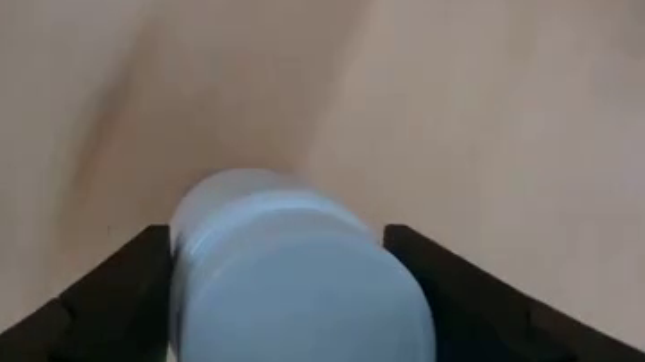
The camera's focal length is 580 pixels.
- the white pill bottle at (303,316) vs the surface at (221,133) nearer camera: the white pill bottle at (303,316)
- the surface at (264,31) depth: 14.4 centimetres
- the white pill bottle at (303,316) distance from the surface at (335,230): 1.2 centimetres
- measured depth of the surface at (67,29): 13.1 centimetres
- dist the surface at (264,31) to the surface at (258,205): 6.8 centimetres
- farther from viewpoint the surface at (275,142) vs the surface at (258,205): the surface at (275,142)
